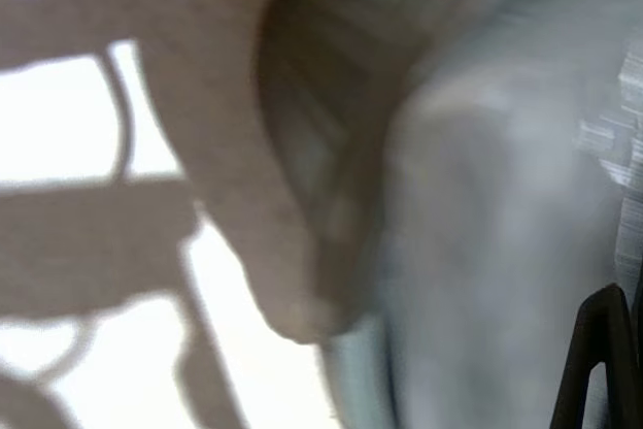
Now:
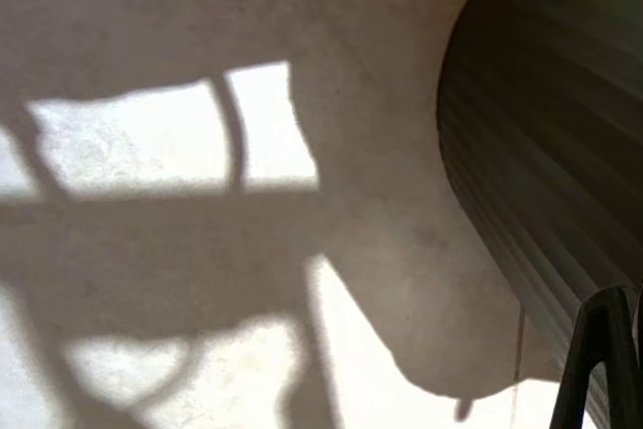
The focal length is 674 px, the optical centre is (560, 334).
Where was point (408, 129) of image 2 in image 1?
[253, 123]
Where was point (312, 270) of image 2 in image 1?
[185, 251]
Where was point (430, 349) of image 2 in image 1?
[306, 316]
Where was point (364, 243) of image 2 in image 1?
[229, 225]
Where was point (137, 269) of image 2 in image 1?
[24, 257]
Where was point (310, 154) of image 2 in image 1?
[170, 150]
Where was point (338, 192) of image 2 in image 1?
[199, 181]
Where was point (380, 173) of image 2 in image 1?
[234, 163]
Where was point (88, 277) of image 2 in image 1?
out of view
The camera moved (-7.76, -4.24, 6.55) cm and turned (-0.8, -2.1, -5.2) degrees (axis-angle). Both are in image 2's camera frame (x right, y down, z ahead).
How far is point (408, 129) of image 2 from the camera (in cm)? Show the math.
Same point in image 1: (253, 123)
Lens distortion: small
With the camera's turn undone = (253, 123) rotated by (0.8, 2.1, 5.2) degrees = (301, 90)
Shift in x = 301 − 408 = -107 px
Pixels from centre = 301 − 560 = -259 px
Depth = (focal length × move right − pixels from centre × move ahead) ÷ shift = (674 × (-7.76) − (-259) × 6.55) ÷ (-107) = (-5230.24 − (-1696.45)) ÷ (-107) = -3533.79 ÷ (-107) = 33.0 cm
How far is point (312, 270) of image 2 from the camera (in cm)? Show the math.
Same point in image 1: (185, 251)
Lens distortion: small
With the camera's turn undone = (185, 251) rotated by (0.8, 2.1, 5.2) degrees = (225, 211)
Shift in x = 225 − 312 = -87 px
Pixels from centre = 225 − 560 = -335 px
Depth = (focal length × move right − pixels from centre × move ahead) ÷ shift = (674 × (-7.76) − (-335) × 6.55) ÷ (-87) = (-5230.24 − (-2194.25)) ÷ (-87) = -3035.99 ÷ (-87) = 34.9 cm
